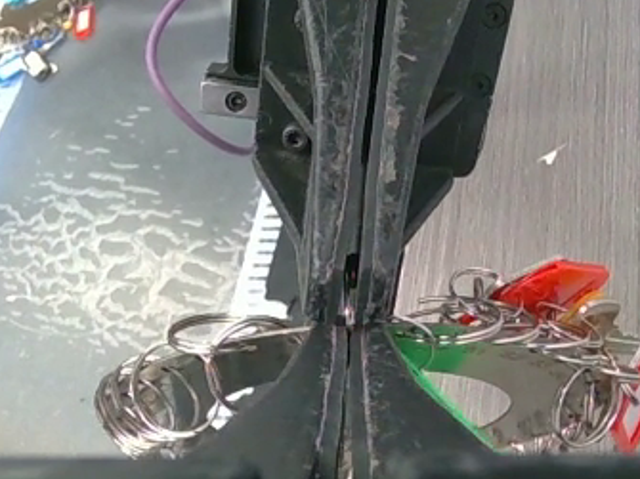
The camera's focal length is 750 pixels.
depth to the spot at <390, 441>: 3.4 inches
distance from camera to the spot at <182, 65>: 29.2 inches
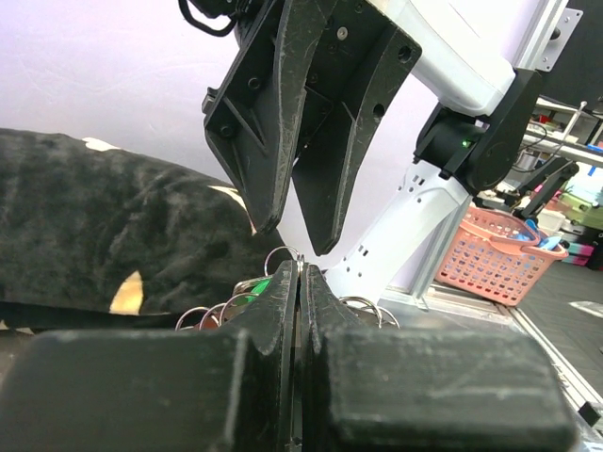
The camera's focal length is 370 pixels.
depth to the spot at <450, 115>: 16.1 inches
distance from camera to the spot at <488, 29>: 24.5 inches
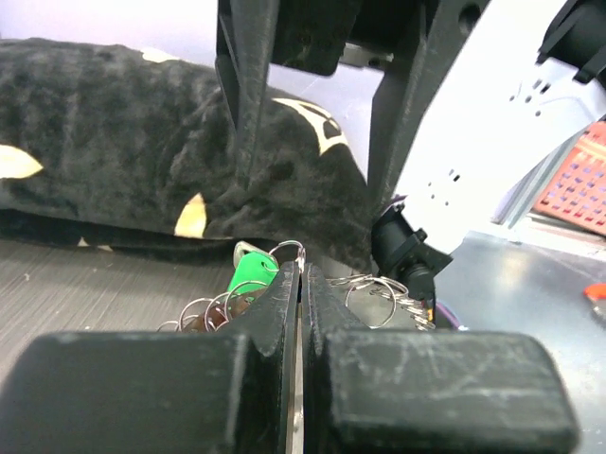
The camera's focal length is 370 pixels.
depth to the spot at <399, 158>: 5.9 inches
distance from camera to the spot at <290, 327>: 3.4 inches
